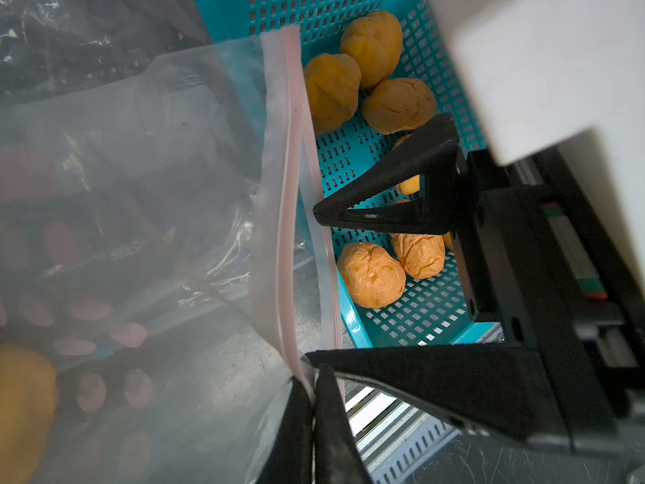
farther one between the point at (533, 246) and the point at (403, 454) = point at (403, 454)
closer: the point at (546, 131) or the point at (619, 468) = point at (546, 131)
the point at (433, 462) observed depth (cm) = 37.2
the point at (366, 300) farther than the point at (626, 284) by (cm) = 21.1
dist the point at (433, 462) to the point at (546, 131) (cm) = 44.5
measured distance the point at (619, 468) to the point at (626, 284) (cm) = 72.2
